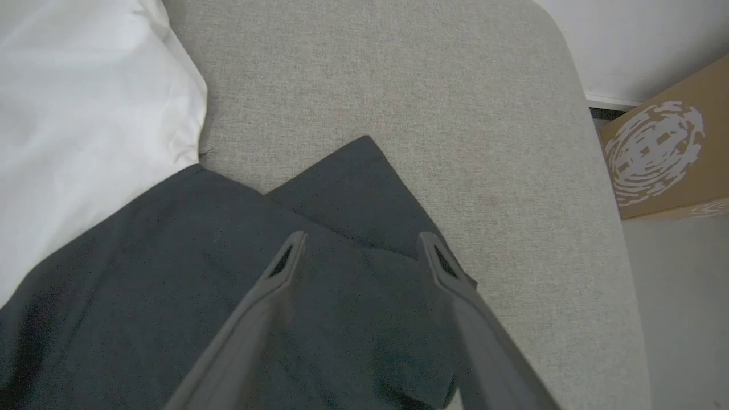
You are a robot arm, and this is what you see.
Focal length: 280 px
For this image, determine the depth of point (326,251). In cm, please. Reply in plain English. The depth of point (326,251) is 17.7 centimeters.
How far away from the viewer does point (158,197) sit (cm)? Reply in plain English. From where the picture was taken, point (158,197) is about 16.1 centimeters away.
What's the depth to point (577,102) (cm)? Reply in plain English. In this image, the depth of point (577,102) is roughly 26.7 centimeters.
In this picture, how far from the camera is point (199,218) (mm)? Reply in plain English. In camera coordinates, point (199,218) has a depth of 165 millimeters.
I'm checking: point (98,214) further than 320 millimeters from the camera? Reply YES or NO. NO
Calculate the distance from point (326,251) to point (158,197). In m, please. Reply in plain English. From point (326,251) to point (158,197) it is 0.103 meters.
